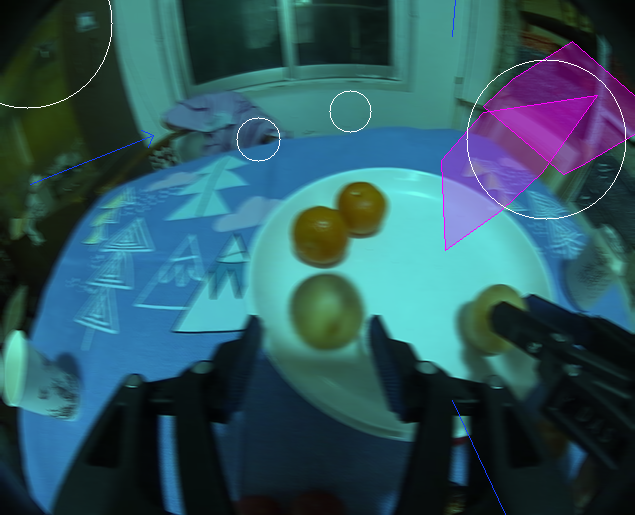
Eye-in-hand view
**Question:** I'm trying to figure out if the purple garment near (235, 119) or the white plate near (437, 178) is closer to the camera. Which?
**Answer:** white plate

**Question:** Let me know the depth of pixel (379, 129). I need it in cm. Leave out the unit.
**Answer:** 38.9

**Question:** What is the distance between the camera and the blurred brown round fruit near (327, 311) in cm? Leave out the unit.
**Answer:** 12.5

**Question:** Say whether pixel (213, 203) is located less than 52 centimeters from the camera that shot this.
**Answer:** yep

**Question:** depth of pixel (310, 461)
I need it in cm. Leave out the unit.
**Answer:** 11.3

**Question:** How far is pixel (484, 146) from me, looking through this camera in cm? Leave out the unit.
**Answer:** 35.1

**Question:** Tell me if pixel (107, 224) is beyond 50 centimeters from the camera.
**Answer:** nope

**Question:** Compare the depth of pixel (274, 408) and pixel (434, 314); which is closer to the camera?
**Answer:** pixel (274, 408)

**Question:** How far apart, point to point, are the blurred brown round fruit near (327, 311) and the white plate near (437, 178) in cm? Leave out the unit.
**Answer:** 20.7

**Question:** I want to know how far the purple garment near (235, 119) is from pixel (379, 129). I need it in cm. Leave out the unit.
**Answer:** 57.2

